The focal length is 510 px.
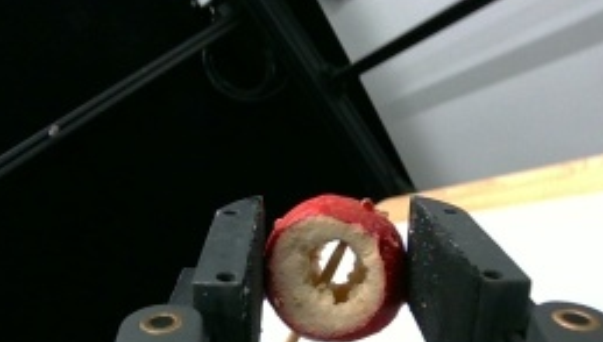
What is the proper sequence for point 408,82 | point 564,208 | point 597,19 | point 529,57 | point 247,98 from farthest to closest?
point 408,82
point 247,98
point 529,57
point 597,19
point 564,208

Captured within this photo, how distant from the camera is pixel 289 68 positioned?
5.071ft

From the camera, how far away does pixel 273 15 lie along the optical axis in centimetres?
148.5

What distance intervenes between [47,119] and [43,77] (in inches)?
4.20

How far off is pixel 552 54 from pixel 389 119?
59.4cm

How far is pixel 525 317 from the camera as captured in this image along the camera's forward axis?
7.1cm

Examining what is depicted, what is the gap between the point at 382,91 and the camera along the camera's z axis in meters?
1.79

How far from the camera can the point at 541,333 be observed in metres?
0.06

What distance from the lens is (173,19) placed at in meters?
1.50

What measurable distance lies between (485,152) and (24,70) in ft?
4.43

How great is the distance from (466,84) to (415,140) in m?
0.30

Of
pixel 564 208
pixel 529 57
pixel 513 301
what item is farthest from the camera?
pixel 529 57

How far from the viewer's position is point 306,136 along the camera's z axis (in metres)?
1.68

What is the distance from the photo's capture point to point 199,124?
1.50 meters

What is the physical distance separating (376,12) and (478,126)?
0.49 metres

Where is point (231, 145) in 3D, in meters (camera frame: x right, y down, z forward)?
(-0.212, -0.076, 1.545)

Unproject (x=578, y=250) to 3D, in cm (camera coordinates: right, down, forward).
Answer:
(18.4, 5.3, 33.4)

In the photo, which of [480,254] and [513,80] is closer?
[480,254]

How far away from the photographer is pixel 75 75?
1.33 metres

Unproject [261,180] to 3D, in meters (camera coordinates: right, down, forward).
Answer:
(-0.124, 0.031, 1.583)

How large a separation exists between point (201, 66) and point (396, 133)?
737 millimetres

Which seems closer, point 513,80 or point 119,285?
point 119,285

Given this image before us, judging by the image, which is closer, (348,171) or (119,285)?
(119,285)
